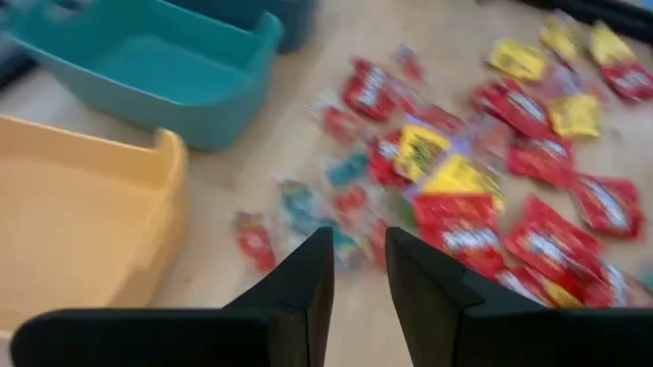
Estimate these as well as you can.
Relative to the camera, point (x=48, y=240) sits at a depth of 0.25 m.
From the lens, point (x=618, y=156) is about 0.40 m away.
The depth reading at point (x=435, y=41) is 0.47 m.
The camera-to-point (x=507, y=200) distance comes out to 0.34 m.
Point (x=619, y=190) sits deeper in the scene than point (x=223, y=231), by 0.07 m.
